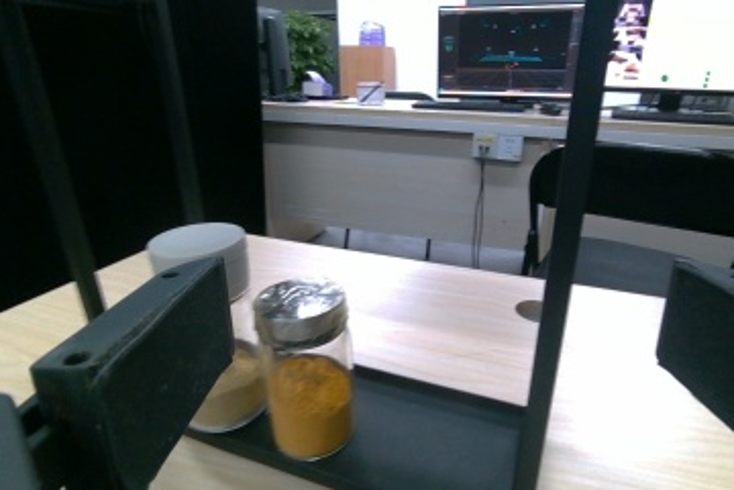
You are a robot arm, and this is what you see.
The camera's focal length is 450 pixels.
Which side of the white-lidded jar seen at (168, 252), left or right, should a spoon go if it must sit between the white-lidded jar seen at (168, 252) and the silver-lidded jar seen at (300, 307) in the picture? Right.
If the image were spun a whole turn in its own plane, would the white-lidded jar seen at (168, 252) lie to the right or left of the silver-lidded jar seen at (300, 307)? Left.
